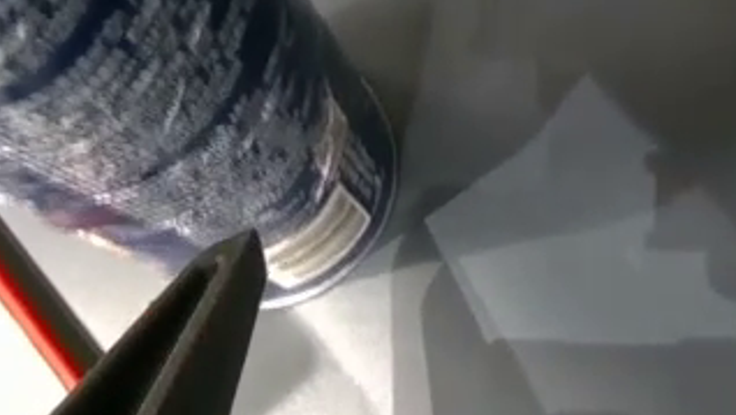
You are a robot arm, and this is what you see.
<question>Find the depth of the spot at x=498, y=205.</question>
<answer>About 20.5cm from the camera.</answer>
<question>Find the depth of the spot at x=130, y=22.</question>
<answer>About 9.4cm from the camera.</answer>
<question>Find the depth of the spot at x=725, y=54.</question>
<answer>About 20.3cm from the camera.</answer>
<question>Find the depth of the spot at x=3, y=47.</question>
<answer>About 8.6cm from the camera.</answer>
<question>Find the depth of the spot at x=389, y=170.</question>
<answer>About 20.5cm from the camera.</answer>
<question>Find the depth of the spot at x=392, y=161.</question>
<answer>About 20.9cm from the camera.</answer>
